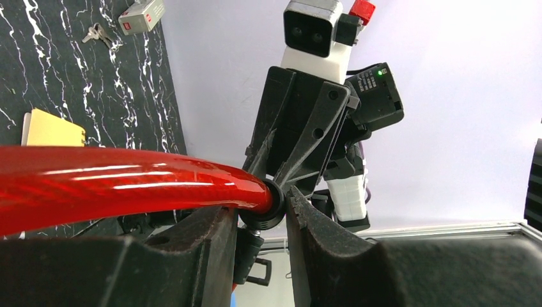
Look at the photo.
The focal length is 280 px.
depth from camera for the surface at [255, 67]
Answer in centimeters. 75.0
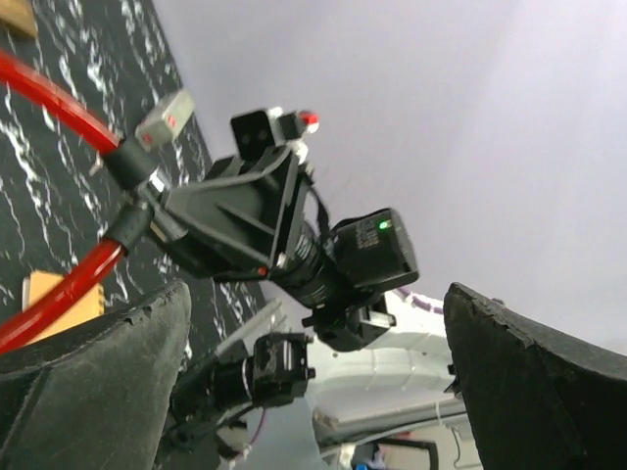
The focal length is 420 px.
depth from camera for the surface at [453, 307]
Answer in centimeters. 13.4
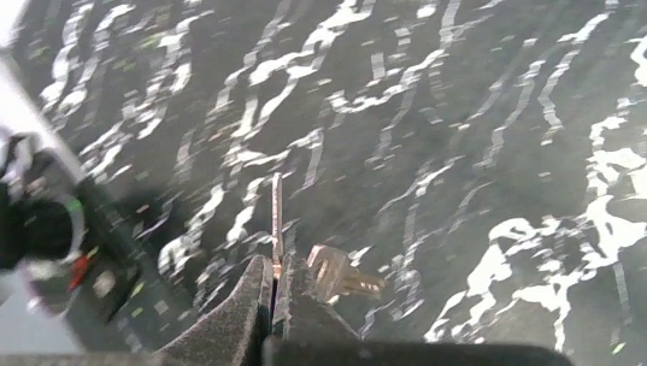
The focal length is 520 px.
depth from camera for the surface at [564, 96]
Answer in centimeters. 29.3
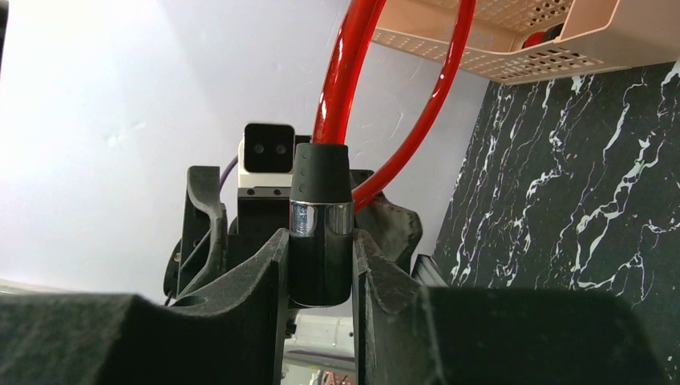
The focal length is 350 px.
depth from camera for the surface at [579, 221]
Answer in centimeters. 37.5
